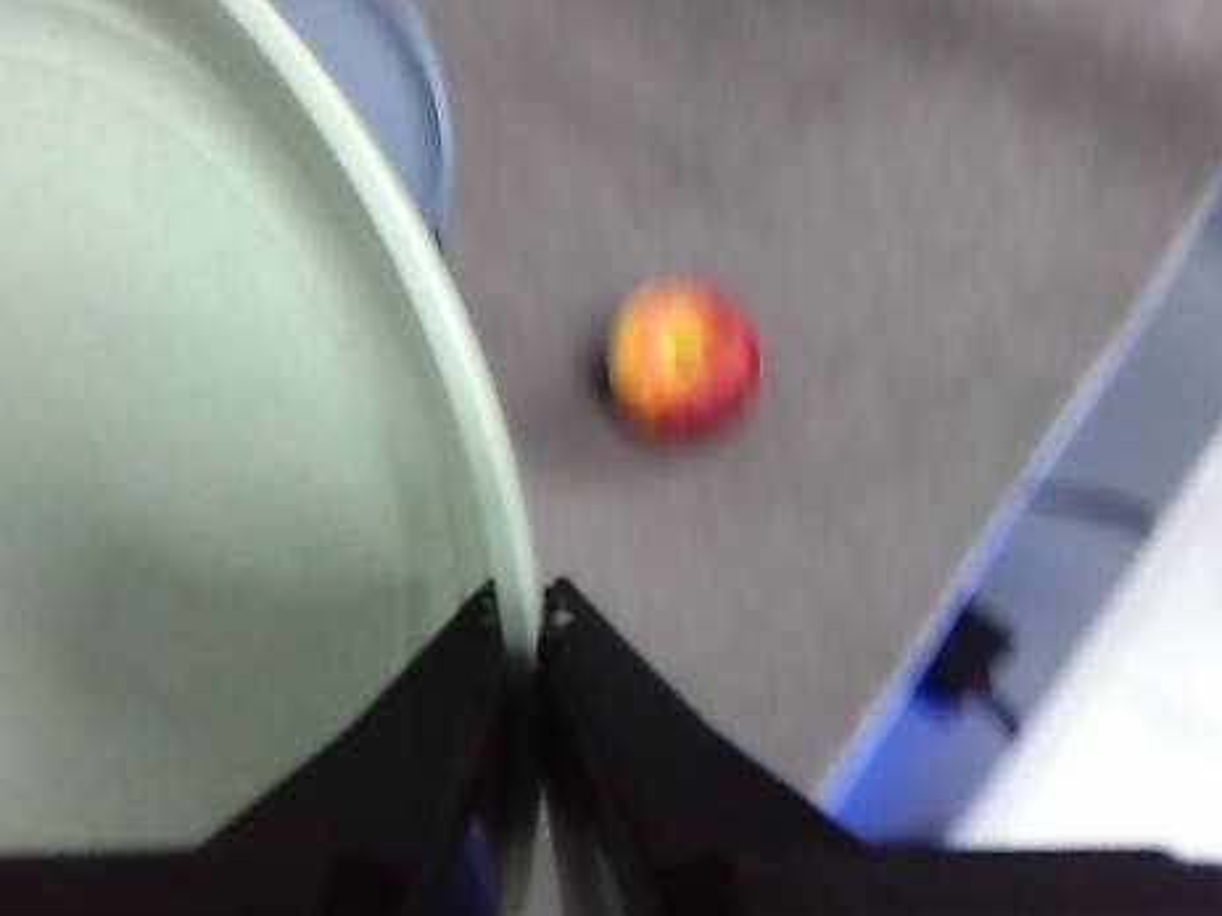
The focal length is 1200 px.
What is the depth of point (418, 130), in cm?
57.5
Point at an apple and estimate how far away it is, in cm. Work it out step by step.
Pixel: (684, 344)
Edges: (608, 357), (758, 357)
Apparent span = 758 − 608 = 150 px
Physical span ≈ 7.4 cm
Depth = focal length × physical span / apparent span = 1200 × 7.4 / 150 = 59.2 cm
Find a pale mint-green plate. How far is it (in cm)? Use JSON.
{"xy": [88, 436], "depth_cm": 16.1}
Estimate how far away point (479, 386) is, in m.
0.118
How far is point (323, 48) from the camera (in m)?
0.600
